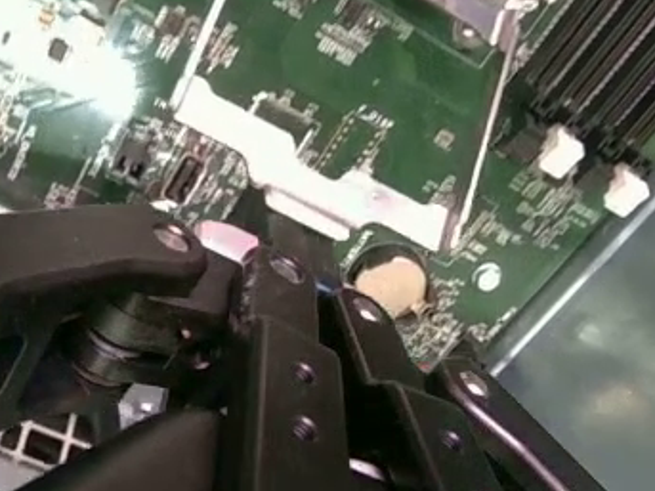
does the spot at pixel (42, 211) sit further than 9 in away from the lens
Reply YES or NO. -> NO
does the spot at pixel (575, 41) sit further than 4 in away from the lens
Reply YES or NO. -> YES
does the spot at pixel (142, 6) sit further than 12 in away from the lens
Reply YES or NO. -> NO
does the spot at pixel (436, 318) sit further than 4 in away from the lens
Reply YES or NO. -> YES
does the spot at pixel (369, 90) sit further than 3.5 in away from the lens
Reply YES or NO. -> YES
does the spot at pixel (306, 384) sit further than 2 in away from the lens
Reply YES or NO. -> YES
